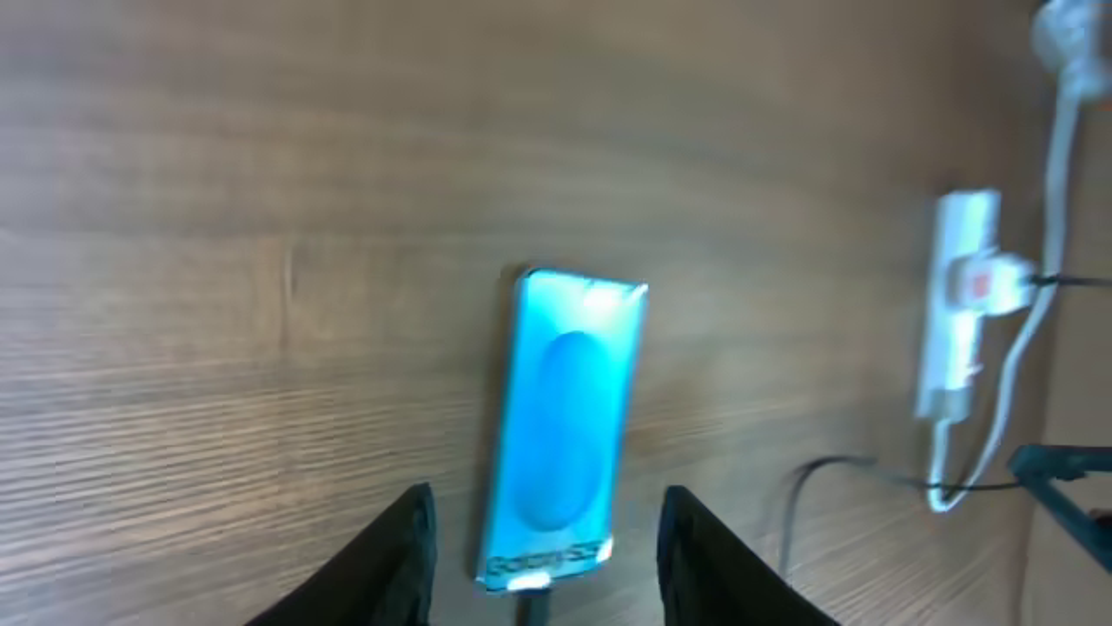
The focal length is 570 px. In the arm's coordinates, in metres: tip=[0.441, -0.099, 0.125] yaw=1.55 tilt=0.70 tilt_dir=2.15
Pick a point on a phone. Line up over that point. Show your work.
Phone: pixel (581, 312)
Where the gripper would land: (341, 378)
Gap right in the picture ≈ 0.105 m
Gap up in the picture ≈ 0.021 m
Picture right, in the arm's axes = (cos(yaw), sin(yaw)) = (cos(1.55), sin(1.55)) = (0.021, 1.000)
Picture up, in the arm's axes = (-sin(yaw), cos(yaw)) = (-1.000, 0.021)
Move = gap right * picture right + gap up * picture up = 0.105 * (0.021, 1.000) + 0.021 * (-1.000, 0.021) = (-0.019, 0.105) m
Target = tip + move = (0.441, -0.099) + (-0.019, 0.105) = (0.422, 0.006) m
Length of the move = sqrt((-0.019)^2 + 0.105^2) = 0.107 m
Already lined up (within 0.02 m)? 0.107 >= 0.02, so no
